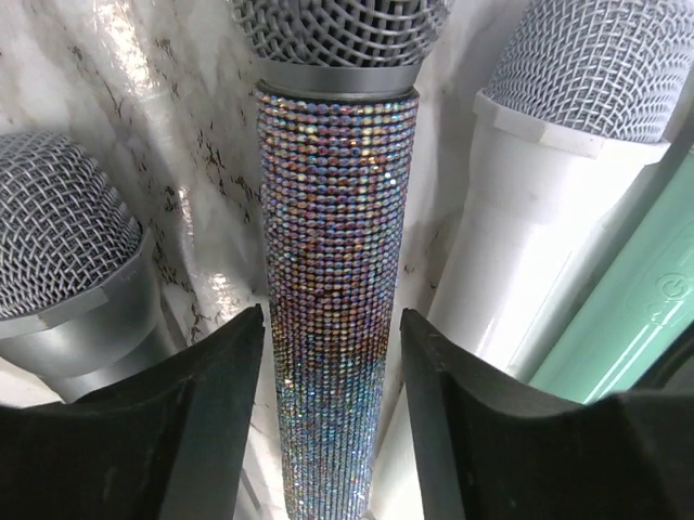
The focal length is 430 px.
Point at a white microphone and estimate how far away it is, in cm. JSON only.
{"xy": [575, 107], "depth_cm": 9.5}
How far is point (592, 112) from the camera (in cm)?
9.4
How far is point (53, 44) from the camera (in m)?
0.107
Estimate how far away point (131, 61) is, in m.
0.112
